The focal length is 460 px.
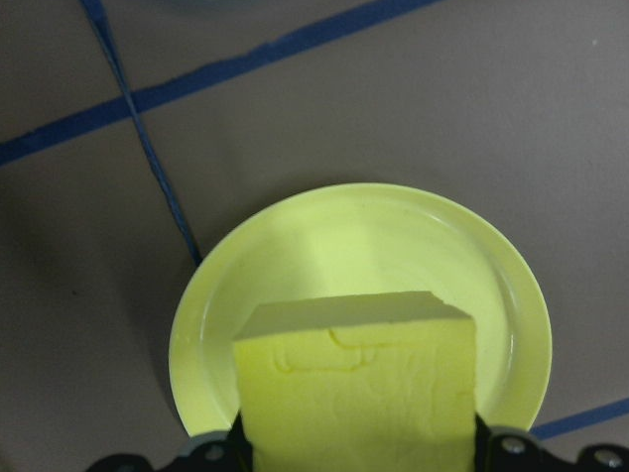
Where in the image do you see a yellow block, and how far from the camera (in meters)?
(359,385), 0.116 meters

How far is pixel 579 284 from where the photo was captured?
0.246 metres

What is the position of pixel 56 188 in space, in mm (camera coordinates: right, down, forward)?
(-127, -23, 227)

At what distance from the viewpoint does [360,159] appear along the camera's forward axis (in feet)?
0.742

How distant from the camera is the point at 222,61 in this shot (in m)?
0.213

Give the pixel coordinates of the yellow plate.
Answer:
[512,294]

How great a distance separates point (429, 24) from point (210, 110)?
109 millimetres

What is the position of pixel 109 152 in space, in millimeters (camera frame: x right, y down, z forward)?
(-99, -41, 223)

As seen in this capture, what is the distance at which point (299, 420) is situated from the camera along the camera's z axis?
0.118 meters

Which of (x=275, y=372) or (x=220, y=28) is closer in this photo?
(x=275, y=372)

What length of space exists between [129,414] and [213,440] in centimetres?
17.4

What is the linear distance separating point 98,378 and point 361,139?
192 mm

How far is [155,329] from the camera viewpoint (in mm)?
247

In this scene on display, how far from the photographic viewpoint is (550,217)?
0.236 meters

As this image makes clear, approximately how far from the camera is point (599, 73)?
8.61 inches

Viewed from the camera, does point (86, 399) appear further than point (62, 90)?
Yes

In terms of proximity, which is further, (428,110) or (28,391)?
(28,391)

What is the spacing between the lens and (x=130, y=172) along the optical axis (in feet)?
0.740

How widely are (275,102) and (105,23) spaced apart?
0.084 m
